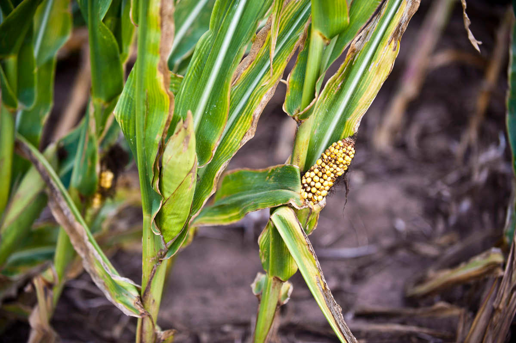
please estimate depth for the corn leaf @ (x=84, y=238)
Answer in inches.
=> 21.6 inches
Find the depth of the exposed cob @ (x=327, y=170). Answer in inches.
=> 18.6 inches
Give me the longest visible dimension of the exposed cob @ (x=327, y=170). Answer in inches.
=> 3.1 inches
